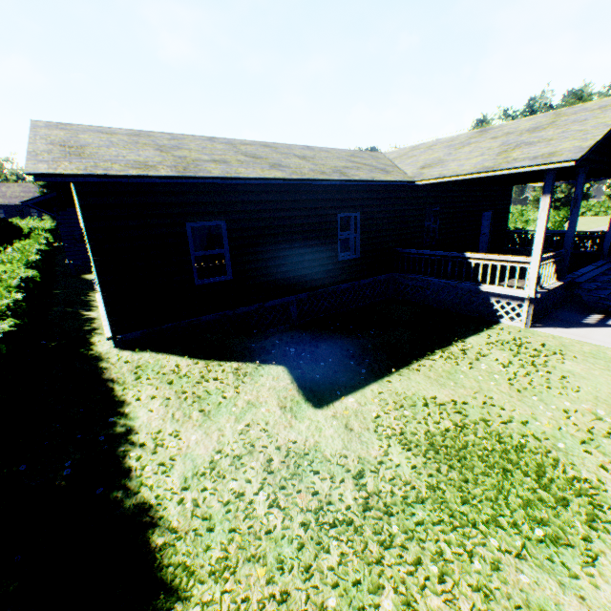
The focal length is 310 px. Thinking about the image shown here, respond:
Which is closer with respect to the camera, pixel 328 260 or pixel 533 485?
pixel 533 485

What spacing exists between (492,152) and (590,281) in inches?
231

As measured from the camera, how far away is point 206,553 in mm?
3439

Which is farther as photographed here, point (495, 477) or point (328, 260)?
point (328, 260)

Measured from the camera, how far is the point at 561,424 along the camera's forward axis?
5.12m

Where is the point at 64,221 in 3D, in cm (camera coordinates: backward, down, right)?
(-1784, -488, -1408)

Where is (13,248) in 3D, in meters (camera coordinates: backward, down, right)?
(-11.06, -2.06, -10.56)

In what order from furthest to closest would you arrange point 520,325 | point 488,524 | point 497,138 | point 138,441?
point 497,138, point 520,325, point 138,441, point 488,524

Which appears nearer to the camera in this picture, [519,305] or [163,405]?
[163,405]

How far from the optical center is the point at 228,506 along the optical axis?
13.0ft

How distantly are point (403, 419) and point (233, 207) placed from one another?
21.6ft

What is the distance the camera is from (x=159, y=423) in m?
5.31

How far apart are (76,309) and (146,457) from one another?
24.1ft

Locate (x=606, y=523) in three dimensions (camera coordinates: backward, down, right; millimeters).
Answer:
(-3529, 2520, 3480)

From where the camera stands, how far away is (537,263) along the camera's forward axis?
8.48 meters

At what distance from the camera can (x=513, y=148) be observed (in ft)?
30.7

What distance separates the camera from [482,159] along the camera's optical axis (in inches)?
374

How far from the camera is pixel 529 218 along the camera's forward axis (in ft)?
107

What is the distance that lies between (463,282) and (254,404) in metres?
8.20

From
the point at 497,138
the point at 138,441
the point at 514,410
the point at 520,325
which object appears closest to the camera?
the point at 138,441

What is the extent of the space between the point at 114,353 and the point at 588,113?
15376 mm

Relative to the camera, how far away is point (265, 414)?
556 centimetres

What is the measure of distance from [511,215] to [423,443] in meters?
37.8
